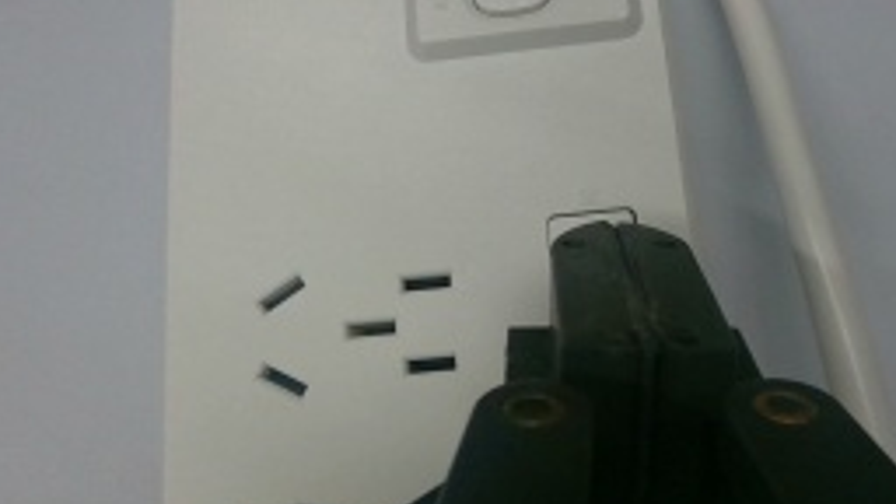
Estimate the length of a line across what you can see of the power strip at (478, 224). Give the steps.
Real size ~ 8.5 cm
Edge pixels: (171, 259), (685, 202)
Apparent size = sqrt((685 - 171)**2 + (259 - 202)**2) = 517 px
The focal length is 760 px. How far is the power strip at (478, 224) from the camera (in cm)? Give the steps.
Distance = focal length * real size / apparent size = 760 * 8.5 / 517 = 12.5 cm
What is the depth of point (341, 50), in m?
0.130
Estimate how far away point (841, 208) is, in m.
0.139
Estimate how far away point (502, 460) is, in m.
0.065
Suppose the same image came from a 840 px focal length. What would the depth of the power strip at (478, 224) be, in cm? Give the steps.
Distance = focal length * real size / apparent size = 840 * 8.5 / 517 = 13.8 cm
